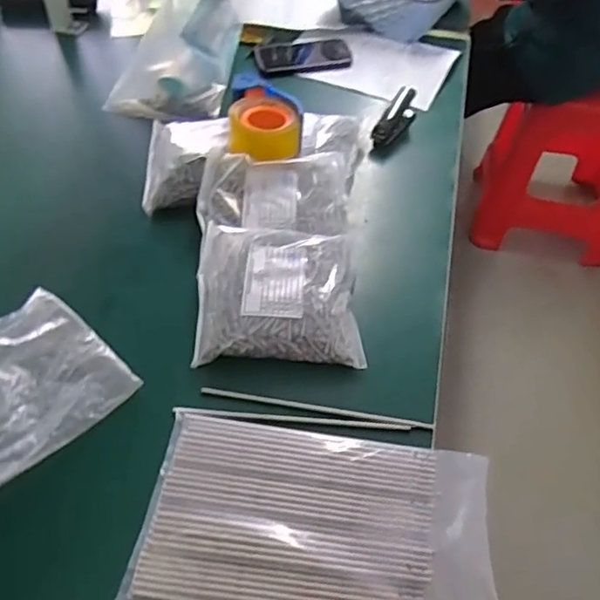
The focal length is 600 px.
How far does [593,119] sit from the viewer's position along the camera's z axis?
4.653 ft

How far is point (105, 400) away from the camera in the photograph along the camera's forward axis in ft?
2.14

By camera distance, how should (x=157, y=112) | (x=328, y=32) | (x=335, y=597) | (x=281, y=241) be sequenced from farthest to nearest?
(x=328, y=32), (x=157, y=112), (x=281, y=241), (x=335, y=597)

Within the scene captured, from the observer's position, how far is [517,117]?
60.25 inches

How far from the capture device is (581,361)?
1.75 metres

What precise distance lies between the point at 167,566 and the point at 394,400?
27.9cm

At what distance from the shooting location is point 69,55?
3.630 feet

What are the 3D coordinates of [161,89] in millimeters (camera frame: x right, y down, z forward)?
(-218, -333, 951)

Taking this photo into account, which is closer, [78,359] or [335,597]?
[335,597]

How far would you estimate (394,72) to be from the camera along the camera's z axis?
1016 millimetres

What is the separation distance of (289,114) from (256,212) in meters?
0.15

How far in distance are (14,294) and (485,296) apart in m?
1.37

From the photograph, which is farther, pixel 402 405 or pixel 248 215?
pixel 248 215

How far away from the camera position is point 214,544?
0.55 metres

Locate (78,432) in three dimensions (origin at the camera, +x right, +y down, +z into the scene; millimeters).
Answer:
(-232, 139, 632)

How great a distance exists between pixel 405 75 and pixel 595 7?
51.2 centimetres

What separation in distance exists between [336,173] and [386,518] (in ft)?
1.50

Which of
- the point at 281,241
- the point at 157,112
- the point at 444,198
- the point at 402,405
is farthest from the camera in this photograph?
the point at 157,112

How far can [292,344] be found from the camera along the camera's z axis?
26.32 inches

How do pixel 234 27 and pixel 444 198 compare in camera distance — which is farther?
pixel 234 27

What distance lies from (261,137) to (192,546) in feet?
1.69

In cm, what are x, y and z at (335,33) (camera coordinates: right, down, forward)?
(6.3, -47.5, 107.3)

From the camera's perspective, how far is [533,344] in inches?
70.48
